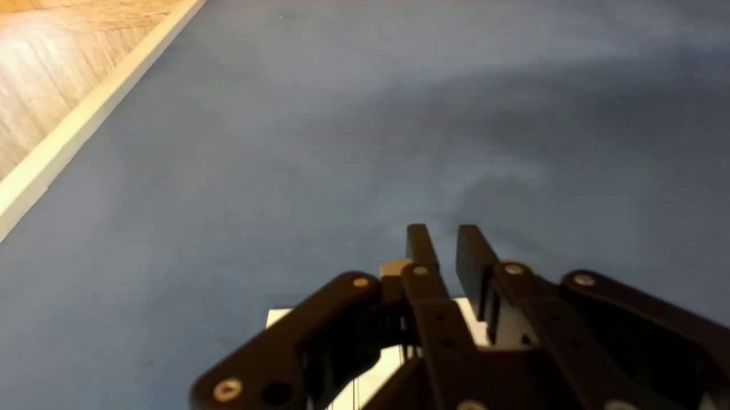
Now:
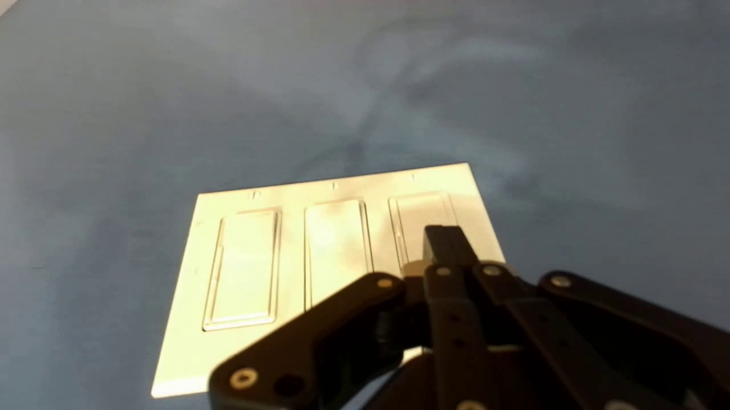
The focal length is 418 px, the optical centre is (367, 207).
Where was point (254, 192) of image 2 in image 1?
hidden
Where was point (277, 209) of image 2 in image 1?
hidden
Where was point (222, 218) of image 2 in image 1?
hidden
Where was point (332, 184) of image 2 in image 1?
hidden
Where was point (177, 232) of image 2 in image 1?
hidden
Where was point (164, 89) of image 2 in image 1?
[240, 204]
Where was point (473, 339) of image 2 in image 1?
on the gripper
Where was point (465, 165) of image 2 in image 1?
hidden
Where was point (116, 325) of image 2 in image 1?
out of view
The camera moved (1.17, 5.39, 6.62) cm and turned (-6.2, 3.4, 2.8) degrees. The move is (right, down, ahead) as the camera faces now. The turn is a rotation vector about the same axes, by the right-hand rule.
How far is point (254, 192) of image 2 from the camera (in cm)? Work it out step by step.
Match in image 1: hidden, so can't triangulate
Depth ≈ 24.3 cm
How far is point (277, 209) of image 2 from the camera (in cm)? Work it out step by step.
Match in image 1: hidden, so can't triangulate
Depth ≈ 23.2 cm
